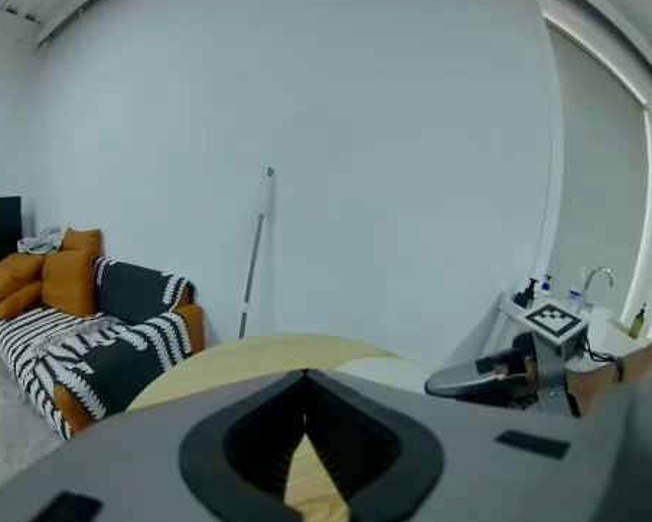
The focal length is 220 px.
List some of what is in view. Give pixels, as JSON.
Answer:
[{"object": "plate", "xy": [385, 368]}]

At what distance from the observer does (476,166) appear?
2.296 feet

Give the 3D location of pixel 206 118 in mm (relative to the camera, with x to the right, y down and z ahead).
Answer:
(-473, -587, 723)

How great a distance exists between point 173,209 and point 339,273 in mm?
768

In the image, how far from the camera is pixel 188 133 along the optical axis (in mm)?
738

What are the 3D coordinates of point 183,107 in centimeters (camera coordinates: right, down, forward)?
(-59.6, -67.2, 71.2)

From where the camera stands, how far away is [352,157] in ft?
2.400

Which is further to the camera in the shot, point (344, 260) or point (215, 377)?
point (344, 260)

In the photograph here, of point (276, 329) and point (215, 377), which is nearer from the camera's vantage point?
point (215, 377)

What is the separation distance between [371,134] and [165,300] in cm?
107.0

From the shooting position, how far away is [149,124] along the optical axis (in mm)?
731

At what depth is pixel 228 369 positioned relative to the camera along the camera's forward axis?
35.5 centimetres

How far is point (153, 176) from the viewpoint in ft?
2.576

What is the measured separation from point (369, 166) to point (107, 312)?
1.433 m

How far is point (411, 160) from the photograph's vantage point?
28.25 inches

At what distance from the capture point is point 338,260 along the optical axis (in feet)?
2.670

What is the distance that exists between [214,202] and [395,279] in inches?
30.61
